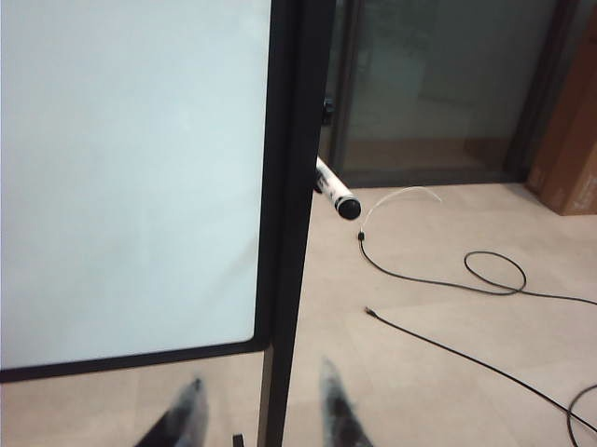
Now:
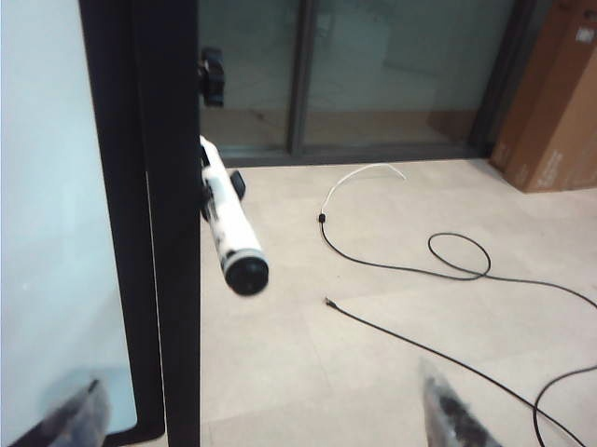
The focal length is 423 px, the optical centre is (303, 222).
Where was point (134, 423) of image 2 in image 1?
[251, 335]
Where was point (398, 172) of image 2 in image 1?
[435, 195]
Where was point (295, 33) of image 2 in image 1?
[337, 69]
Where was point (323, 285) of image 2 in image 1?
[363, 296]
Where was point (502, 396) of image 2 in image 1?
[536, 400]
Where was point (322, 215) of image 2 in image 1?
[361, 233]
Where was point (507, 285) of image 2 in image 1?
[543, 301]
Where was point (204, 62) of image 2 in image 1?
[324, 102]
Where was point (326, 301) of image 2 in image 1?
[366, 310]
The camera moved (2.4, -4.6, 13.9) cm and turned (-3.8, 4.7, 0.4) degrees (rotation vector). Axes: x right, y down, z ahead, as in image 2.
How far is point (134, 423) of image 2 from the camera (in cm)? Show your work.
In image 1: (251, 335)
Lens distortion: small
Without the rotation = (251, 335) rotated by (3.8, -4.7, -0.4) degrees = (217, 307)
Disparity in y = 307 - 423 = -116 px
Pixels from centre = 307 - 222 = 85 px
Depth = (focal length · move down - pixels from centre · move ahead) / disparity = (423 · (-4.6) - 85 · 13.9) / (-116) = (-1945.8 - 1181.5) / (-116) = -3127.3 / (-116) = 27.0 cm
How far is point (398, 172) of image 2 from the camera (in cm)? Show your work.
In image 1: (435, 195)
Lens distortion: small
Without the rotation = (435, 195) rotated by (3.8, -4.7, -0.4) degrees = (398, 167)
Disparity in y = 167 - 172 = -5 px, too small to triangulate
Depth ≈ 219.4 cm
